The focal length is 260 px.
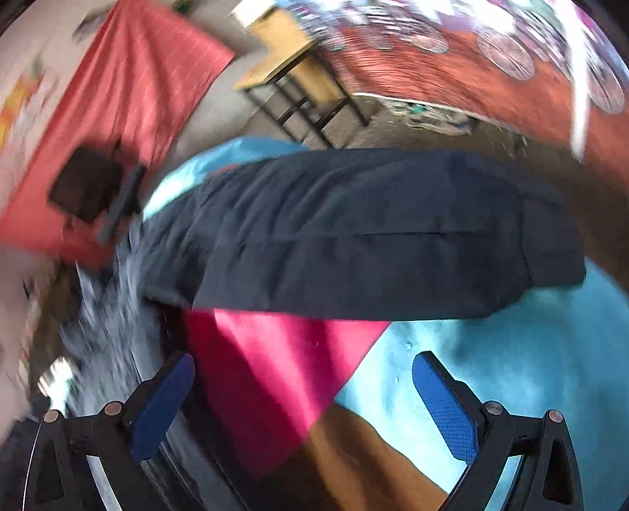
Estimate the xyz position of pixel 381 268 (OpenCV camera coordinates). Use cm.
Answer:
(3.2, 0.6, 12.2)

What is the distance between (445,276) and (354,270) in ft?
0.14

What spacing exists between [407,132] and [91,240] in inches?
76.15

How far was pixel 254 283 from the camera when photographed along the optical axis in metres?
0.14

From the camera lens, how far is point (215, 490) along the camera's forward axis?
104 millimetres

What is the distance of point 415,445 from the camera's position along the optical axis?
0.304 feet

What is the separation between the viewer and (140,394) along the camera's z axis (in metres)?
0.06

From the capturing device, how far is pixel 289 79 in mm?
1001

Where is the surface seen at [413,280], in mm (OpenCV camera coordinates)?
(46, 11, 113)

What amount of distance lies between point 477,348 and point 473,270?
0.04 meters

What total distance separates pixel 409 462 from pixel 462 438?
0.06 metres

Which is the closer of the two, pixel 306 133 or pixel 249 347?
pixel 249 347

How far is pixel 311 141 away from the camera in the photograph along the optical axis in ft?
3.63

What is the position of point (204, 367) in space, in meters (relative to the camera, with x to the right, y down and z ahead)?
(-0.091, 0.091, 0.187)

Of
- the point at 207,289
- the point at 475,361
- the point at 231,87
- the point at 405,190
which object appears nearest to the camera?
the point at 475,361

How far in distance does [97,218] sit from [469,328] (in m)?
1.81

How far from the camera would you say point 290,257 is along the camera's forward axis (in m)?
0.14

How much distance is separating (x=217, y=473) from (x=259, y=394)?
0.07 m

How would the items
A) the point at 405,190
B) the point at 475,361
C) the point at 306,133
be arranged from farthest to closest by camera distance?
the point at 306,133, the point at 405,190, the point at 475,361

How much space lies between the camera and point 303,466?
120 millimetres

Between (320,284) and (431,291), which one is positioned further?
(320,284)

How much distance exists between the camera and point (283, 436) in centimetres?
13.6
